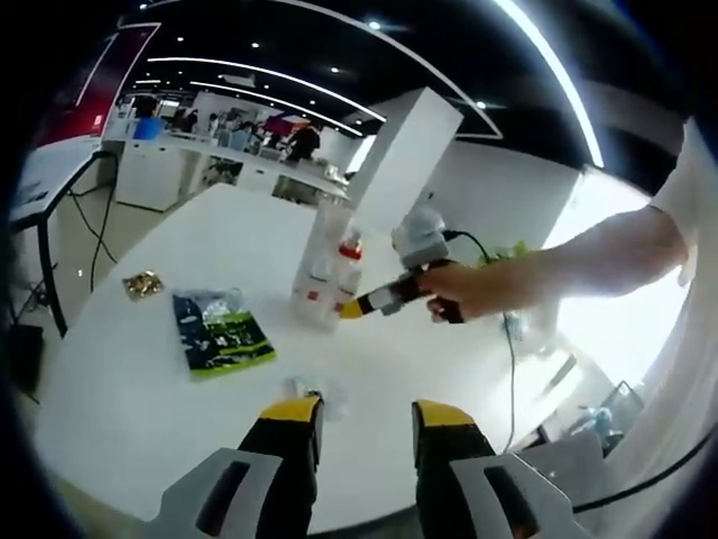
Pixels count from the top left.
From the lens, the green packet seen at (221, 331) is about 264 millimetres away.
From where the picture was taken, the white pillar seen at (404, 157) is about 2477 millimetres away.
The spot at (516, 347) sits 800 millimetres from the camera.
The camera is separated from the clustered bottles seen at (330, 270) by 351 millimetres.
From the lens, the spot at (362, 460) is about 213 millimetres away.
